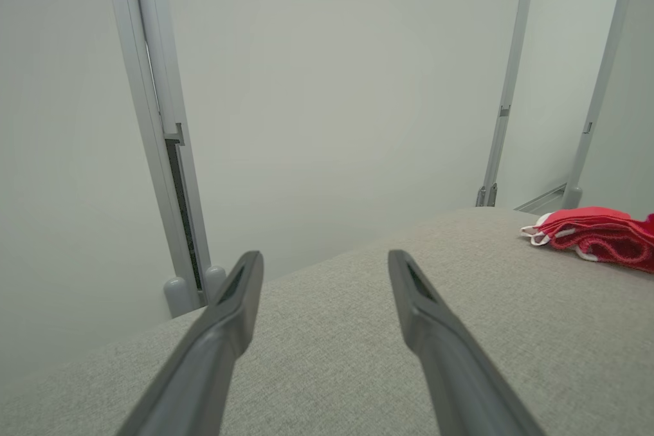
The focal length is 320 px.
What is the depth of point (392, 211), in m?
0.886
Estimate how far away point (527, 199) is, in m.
1.403
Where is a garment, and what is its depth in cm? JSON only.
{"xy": [615, 240], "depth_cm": 34.0}
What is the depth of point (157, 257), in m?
0.544
